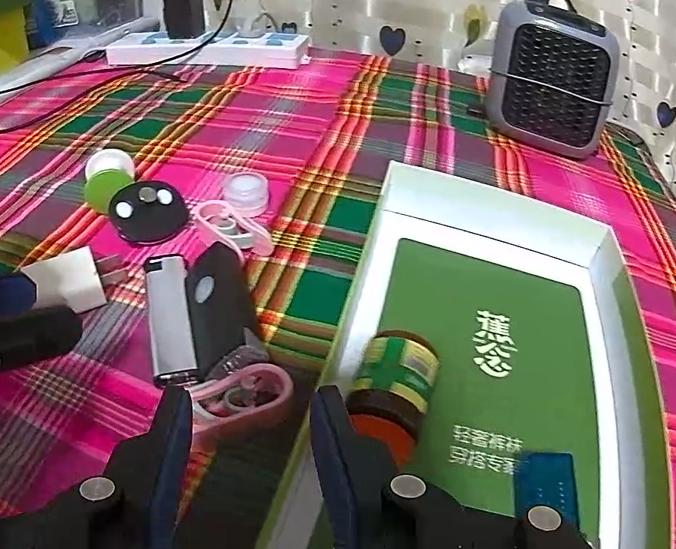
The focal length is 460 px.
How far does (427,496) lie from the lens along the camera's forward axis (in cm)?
7.8

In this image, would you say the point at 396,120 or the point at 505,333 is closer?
the point at 505,333

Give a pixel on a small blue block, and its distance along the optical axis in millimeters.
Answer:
[548,490], 147 millimeters

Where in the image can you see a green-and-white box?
(617,299)

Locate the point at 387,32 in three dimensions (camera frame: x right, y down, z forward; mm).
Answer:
(89, -364, 632)

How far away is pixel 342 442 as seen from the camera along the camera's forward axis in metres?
0.10

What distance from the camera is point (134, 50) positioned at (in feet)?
1.59

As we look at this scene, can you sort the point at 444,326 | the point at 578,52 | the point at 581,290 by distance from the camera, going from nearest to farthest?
the point at 444,326
the point at 581,290
the point at 578,52

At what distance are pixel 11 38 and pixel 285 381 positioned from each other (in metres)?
0.71

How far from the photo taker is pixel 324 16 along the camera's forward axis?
66.5 cm

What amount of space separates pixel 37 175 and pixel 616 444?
16.29 inches

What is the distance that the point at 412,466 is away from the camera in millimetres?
168

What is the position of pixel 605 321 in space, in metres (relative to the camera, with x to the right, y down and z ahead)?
(0.154, 0.025, 0.230)

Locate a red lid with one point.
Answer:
[390, 436]

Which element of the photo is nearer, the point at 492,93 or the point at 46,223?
the point at 46,223

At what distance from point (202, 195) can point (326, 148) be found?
0.11 meters

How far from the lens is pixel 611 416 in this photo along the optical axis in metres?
0.19

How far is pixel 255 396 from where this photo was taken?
0.574 feet

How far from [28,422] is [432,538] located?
0.17 metres

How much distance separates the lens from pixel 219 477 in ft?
0.52
